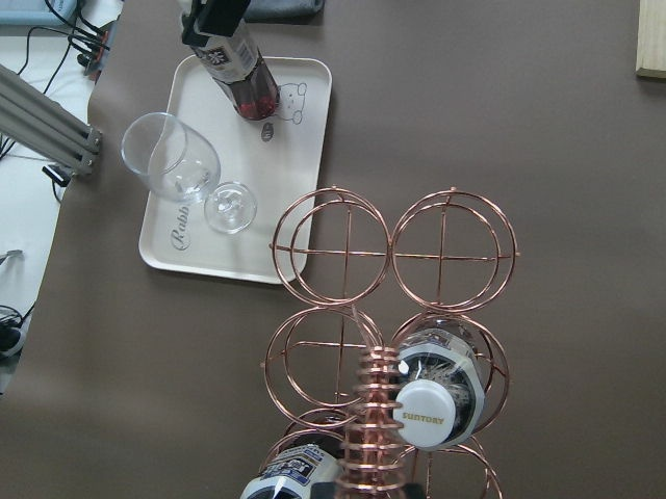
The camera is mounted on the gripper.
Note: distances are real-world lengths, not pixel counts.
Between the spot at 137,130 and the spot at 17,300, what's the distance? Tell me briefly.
approx 47.9 cm

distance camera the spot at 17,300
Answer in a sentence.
That's 75.6 cm.

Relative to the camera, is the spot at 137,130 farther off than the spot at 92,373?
No

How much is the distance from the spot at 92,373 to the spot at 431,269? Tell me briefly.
Approximately 44.2 cm.

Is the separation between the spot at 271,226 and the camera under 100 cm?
Yes

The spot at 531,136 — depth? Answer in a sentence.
The spot at 531,136 sits about 59.1 cm away.

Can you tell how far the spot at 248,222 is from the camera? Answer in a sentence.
Its depth is about 61.6 cm.

